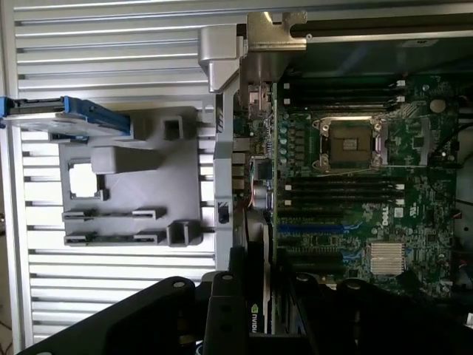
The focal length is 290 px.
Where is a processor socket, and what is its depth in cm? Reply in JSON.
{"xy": [352, 140], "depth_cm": 39.4}
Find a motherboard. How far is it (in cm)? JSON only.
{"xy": [363, 183], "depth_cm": 39.6}
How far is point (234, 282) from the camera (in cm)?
10.8
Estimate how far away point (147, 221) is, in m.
0.443
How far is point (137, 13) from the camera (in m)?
0.427
